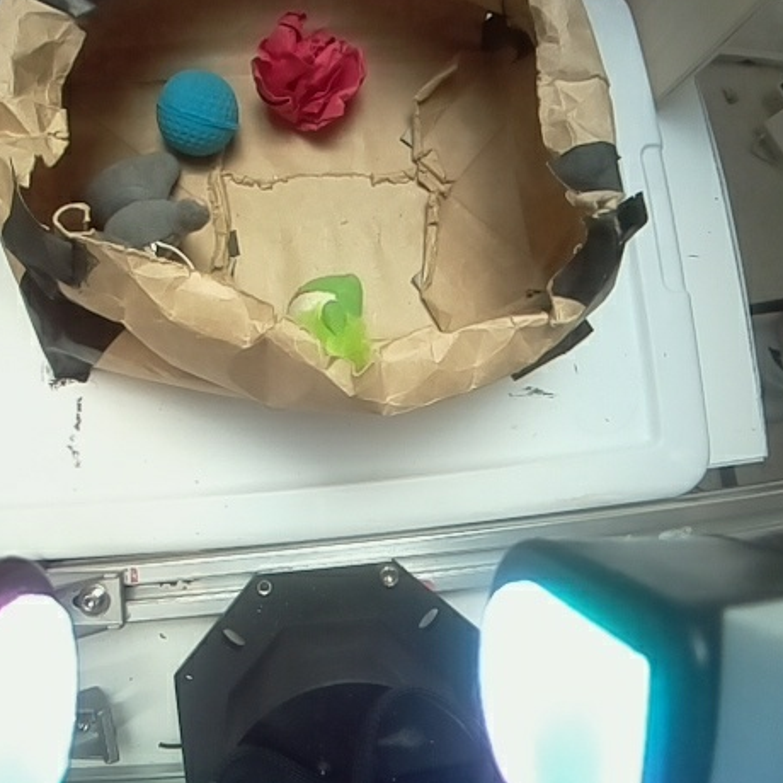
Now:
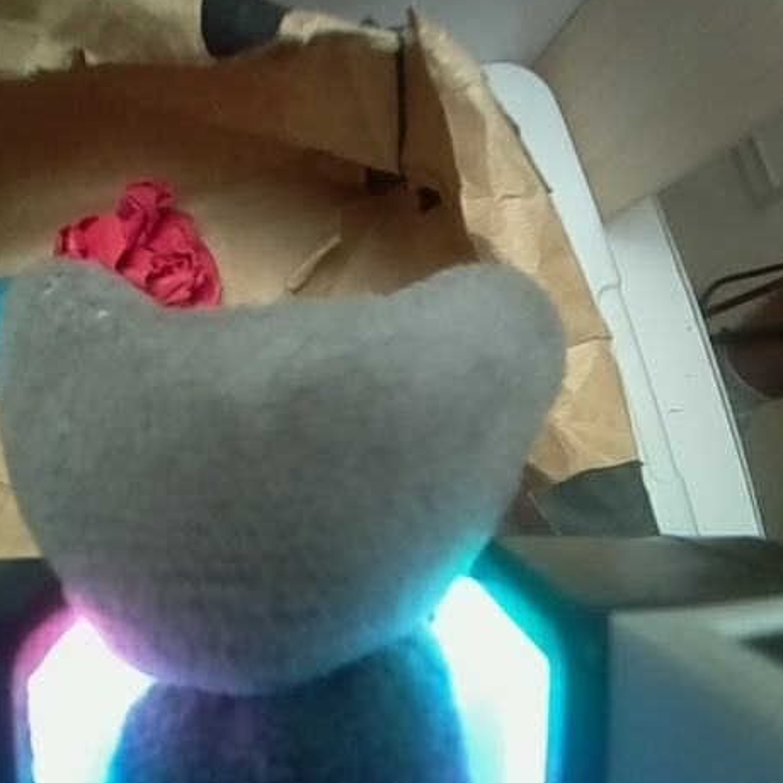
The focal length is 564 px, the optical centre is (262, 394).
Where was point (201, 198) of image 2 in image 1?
[365, 38]
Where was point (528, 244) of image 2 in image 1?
[558, 8]
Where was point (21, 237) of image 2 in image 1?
[238, 44]
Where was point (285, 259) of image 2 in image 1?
[415, 85]
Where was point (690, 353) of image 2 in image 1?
[713, 217]
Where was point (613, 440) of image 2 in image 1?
[596, 124]
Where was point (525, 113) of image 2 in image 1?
[607, 20]
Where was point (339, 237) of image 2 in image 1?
[456, 67]
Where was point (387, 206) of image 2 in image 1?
[492, 57]
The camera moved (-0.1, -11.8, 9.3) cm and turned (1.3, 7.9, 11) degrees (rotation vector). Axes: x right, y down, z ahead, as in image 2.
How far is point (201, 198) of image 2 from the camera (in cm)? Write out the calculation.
Match in image 1: (365, 38)
Lens distortion: too large to triangulate
Depth ≈ 20.9 cm
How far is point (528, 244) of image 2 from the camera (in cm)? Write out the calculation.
Match in image 1: (558, 8)
Lens distortion: too large to triangulate
Depth ≈ 10.6 cm
